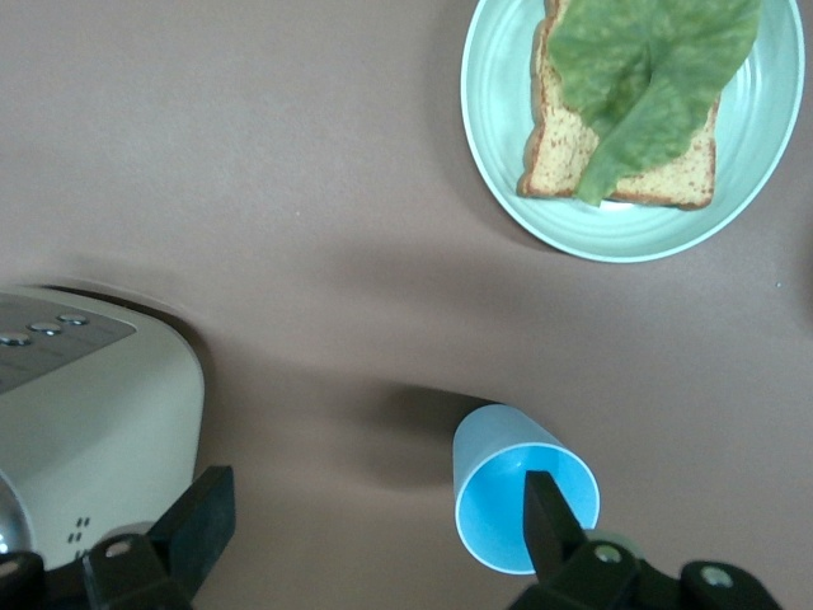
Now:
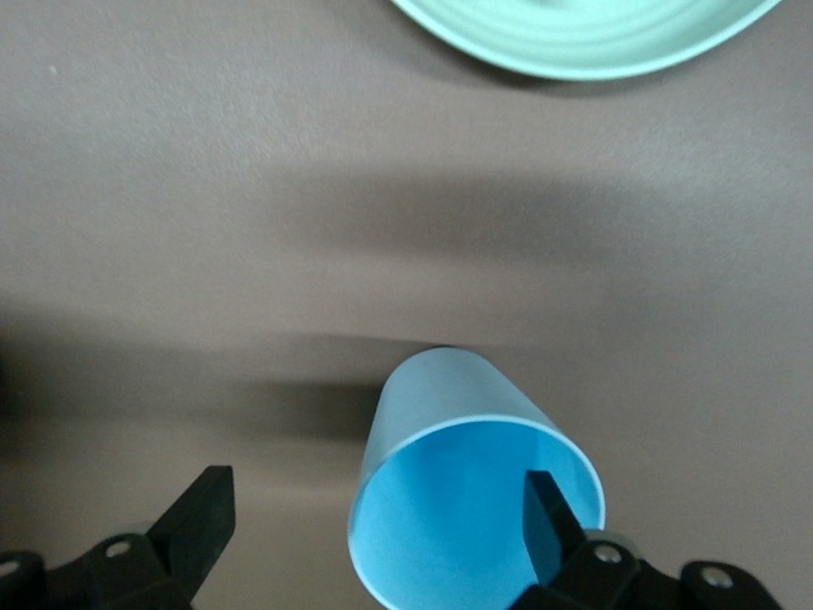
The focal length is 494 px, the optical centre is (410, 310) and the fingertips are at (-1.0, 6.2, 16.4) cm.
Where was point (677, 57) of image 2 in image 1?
[660, 255]
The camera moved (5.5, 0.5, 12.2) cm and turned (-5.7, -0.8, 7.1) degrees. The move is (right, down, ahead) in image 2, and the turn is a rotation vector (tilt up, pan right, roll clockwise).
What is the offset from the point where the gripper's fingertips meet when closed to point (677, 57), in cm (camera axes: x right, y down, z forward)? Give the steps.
In image 1: (660, 255)
Lens distortion: small
Corrected for the turn = (660, 255) rotated by (5.7, 0.8, -7.1) degrees = (662, 172)
Shift in y = 172 - 57 = 115 px
Pixels from centre = 172 - 310 = -138 px
Depth = (focal length * move down - pixels from centre * move ahead) / shift = (494 * 0.5 - (-138) * 12.2) / 115 = (247 - (-1683.6)) / 115 = 1930.6 / 115 = 16.8 cm
Right of the camera: about 9.2 cm
Down from the camera: about -8.7 cm
From the fingertips = (right, down, depth) - fingertips = (9.2, -8.7, 16.8) - (-1.0, 6.2, 16.4) = (10.2, -14.9, 0.4) cm
Between the fingers? no
